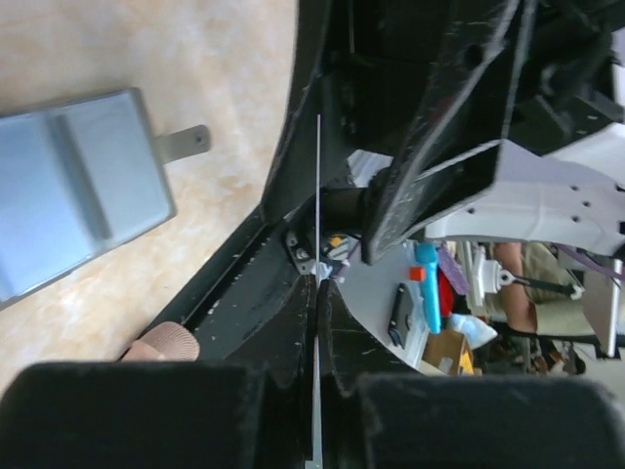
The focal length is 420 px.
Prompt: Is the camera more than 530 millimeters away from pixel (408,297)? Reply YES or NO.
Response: YES

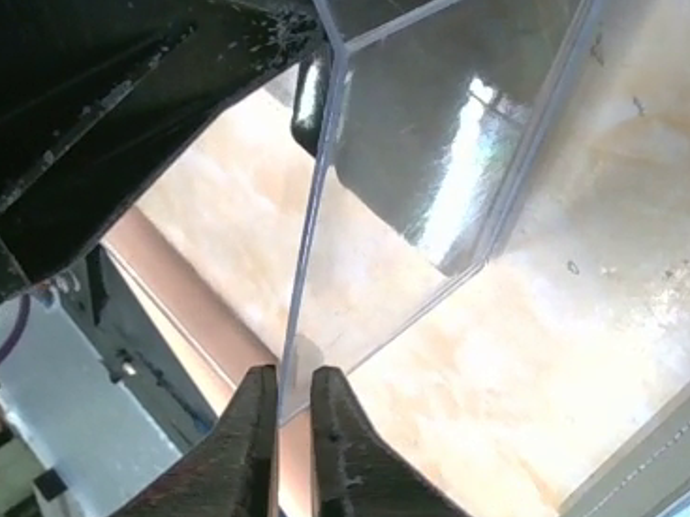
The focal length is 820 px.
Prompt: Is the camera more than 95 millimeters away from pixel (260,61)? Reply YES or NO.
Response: YES

